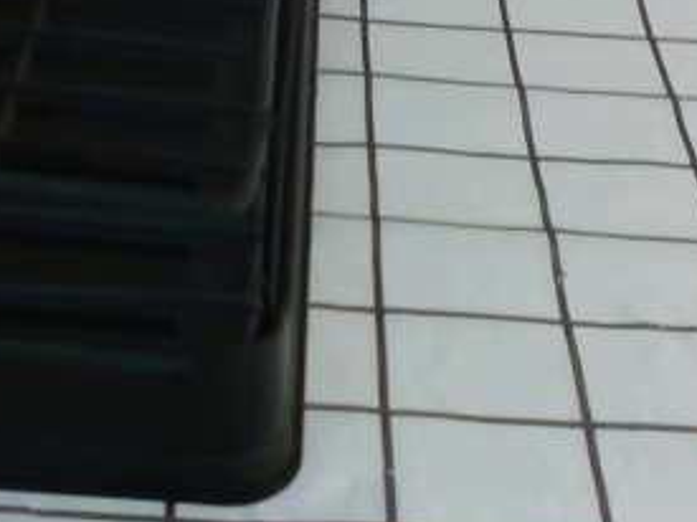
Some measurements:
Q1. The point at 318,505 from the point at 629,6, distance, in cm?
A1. 29 centimetres

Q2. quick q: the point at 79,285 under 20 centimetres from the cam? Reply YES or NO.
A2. NO

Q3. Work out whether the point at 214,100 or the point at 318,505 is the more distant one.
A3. the point at 214,100

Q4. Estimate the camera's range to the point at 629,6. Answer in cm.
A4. 58 centimetres

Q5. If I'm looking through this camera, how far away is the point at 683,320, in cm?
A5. 44 centimetres

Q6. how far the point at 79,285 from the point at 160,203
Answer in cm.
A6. 3 centimetres

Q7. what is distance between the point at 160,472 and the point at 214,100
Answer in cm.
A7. 16 centimetres

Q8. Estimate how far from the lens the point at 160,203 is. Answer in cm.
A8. 39 centimetres

